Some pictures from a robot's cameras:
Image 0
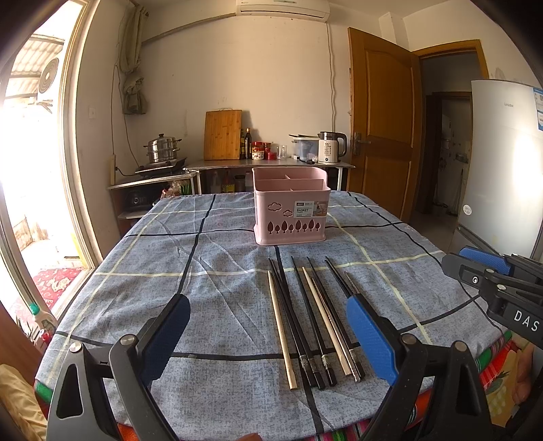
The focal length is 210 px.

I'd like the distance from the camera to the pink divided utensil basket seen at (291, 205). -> approx. 0.39 meters
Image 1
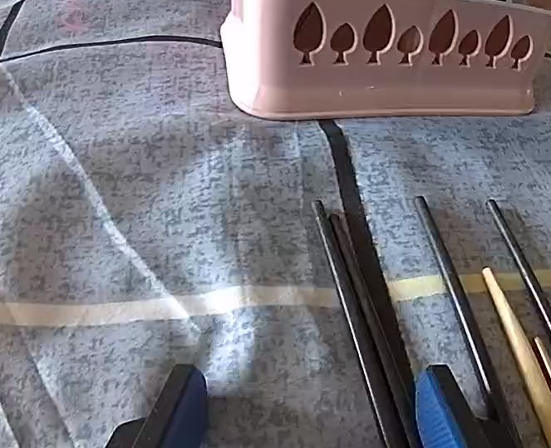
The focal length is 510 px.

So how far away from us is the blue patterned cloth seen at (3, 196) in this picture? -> approx. 0.16 meters
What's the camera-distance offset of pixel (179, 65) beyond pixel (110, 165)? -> approx. 0.05 meters
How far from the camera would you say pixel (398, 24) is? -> approx. 0.18 meters
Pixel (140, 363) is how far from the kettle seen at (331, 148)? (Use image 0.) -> approx. 1.50 meters
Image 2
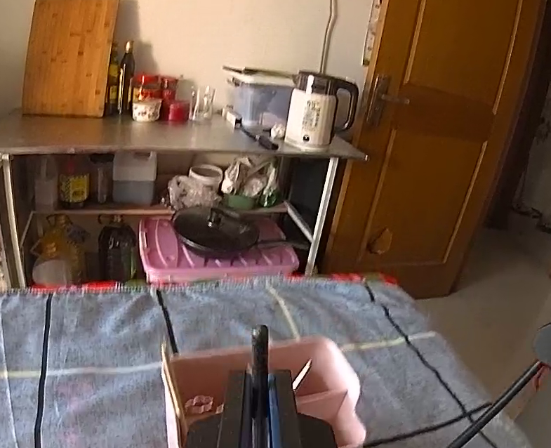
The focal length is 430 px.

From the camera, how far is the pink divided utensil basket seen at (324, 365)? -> approx. 0.36 meters
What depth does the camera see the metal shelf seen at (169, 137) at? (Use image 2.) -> approx. 1.27 meters
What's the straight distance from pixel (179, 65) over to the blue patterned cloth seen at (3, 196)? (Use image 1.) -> approx. 0.10 meters
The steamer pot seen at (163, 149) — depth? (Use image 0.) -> approx. 1.31 meters
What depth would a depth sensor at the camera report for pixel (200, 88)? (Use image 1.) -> approx. 0.22 meters
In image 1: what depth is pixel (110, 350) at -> approx. 0.13 meters
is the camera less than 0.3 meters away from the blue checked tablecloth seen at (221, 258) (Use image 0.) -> no
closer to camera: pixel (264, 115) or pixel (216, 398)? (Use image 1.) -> pixel (216, 398)
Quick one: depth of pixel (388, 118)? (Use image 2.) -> approx. 1.49 meters
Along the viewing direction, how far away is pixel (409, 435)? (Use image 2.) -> approx. 0.44 meters
